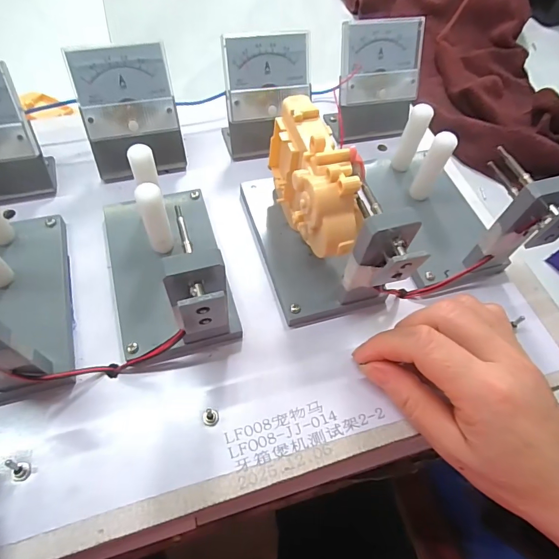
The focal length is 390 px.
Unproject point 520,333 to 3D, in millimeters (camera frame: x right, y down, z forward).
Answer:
(159, 37, 259)

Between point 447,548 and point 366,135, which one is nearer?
point 366,135

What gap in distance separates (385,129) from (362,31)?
0.074 m

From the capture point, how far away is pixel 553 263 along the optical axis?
1.256 ft

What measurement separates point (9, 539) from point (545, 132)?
0.549 m

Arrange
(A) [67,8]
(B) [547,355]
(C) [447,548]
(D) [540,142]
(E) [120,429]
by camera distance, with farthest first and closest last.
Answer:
(C) [447,548]
(A) [67,8]
(D) [540,142]
(B) [547,355]
(E) [120,429]

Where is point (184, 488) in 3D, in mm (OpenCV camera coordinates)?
(-49, 109, 196)

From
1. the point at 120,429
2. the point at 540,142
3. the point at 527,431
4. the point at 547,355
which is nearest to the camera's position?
the point at 527,431

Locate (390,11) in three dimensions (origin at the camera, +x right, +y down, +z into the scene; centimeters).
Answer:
(15.7, -37.7, 58.0)

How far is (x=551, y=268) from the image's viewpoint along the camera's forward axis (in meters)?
0.381

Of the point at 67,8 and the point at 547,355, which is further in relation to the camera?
the point at 67,8

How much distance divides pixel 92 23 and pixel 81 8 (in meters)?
0.031

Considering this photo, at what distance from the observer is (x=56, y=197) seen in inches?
11.42

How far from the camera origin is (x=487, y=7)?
56.8 cm

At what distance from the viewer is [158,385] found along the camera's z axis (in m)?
0.224

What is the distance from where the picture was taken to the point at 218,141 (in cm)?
33.5

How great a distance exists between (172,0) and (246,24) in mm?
115

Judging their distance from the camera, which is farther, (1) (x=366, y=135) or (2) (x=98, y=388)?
(1) (x=366, y=135)

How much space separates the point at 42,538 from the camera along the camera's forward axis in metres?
0.178

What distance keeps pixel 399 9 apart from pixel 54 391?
2.104ft

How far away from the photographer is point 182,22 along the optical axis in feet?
1.867

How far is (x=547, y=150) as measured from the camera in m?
0.407

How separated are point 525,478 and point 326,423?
98 mm
